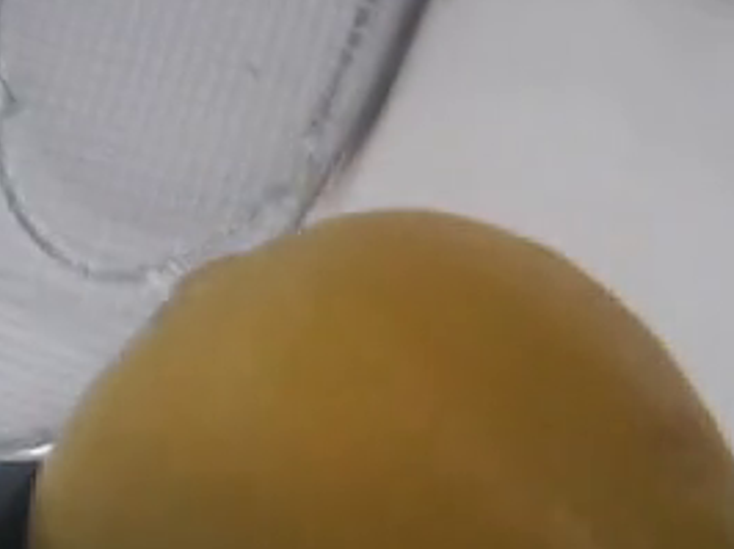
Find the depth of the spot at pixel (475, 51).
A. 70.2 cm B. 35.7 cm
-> B.
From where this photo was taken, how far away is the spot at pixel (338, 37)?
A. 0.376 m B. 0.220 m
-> A.
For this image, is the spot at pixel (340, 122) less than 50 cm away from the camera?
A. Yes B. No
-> A.
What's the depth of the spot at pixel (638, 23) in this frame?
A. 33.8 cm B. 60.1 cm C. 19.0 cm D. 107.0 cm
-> A.
